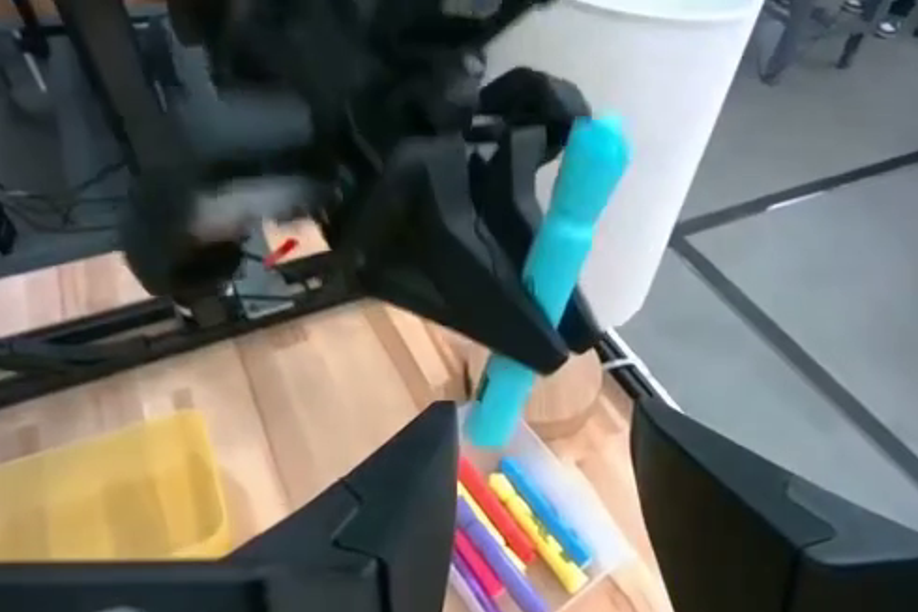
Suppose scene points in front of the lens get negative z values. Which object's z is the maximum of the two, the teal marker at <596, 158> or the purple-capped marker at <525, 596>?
the teal marker
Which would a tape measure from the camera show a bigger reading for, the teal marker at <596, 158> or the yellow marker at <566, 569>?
the yellow marker
